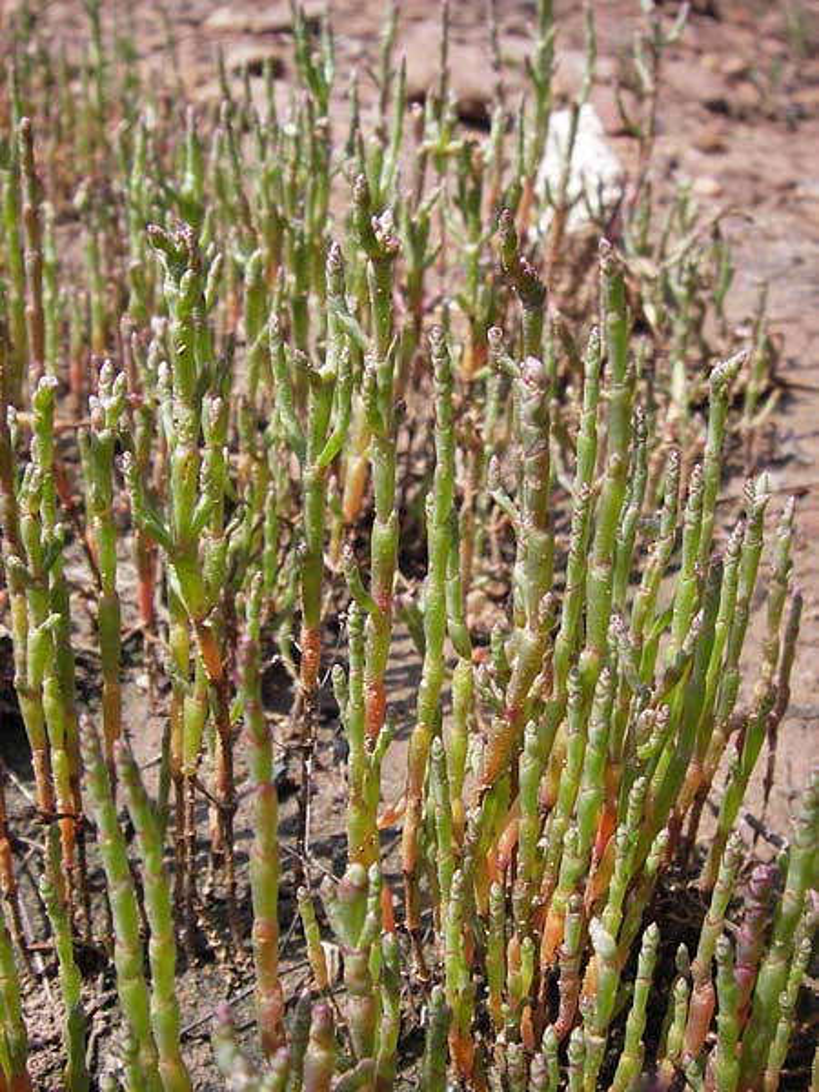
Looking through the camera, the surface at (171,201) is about 78.4 centimetres away.
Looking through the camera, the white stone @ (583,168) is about 88.8 centimetres away.
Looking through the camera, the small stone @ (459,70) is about 108.3 centimetres away.
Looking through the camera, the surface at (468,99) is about 105.3 centimetres away.
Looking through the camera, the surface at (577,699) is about 57.9 centimetres away.
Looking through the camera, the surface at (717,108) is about 112.2 centimetres away.
